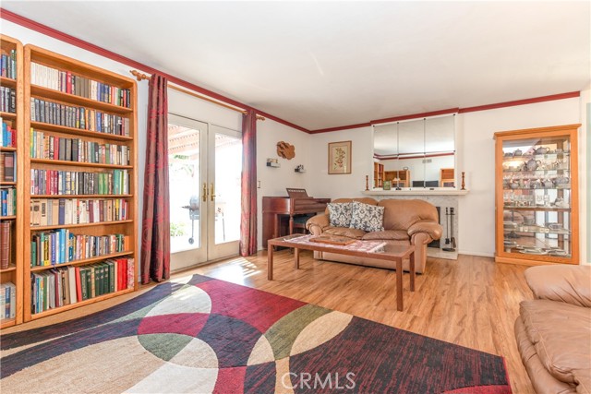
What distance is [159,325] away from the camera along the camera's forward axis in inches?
79.9

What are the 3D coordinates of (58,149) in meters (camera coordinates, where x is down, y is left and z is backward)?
(-0.40, 2.03, -2.31)

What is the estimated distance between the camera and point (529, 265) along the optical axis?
379 cm

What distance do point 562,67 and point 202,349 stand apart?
15.1ft

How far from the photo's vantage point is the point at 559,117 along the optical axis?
3.92 m

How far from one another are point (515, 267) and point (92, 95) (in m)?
5.43

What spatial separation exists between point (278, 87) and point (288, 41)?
1.13 metres

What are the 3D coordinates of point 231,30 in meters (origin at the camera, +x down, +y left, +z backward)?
(-1.48, 0.57, -2.40)

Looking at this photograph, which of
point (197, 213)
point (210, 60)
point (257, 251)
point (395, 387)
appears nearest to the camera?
point (395, 387)

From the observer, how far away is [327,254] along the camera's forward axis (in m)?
3.99

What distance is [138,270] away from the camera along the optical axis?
286cm

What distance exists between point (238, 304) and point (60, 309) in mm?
1458

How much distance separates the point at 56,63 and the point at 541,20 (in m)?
4.14

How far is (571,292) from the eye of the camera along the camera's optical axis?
1.38m

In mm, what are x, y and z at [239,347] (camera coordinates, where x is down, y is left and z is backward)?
(974, 361, -1744)

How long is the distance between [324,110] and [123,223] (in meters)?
3.44

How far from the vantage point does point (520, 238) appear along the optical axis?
4.00 meters

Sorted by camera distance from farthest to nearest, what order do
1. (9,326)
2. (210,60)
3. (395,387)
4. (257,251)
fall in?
(257,251) → (210,60) → (9,326) → (395,387)

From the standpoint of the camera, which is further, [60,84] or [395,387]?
[60,84]

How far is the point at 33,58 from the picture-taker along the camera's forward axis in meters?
2.25

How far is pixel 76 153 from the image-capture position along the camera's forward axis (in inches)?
94.9

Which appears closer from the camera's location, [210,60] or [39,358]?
[39,358]

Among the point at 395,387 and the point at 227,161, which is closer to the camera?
the point at 395,387
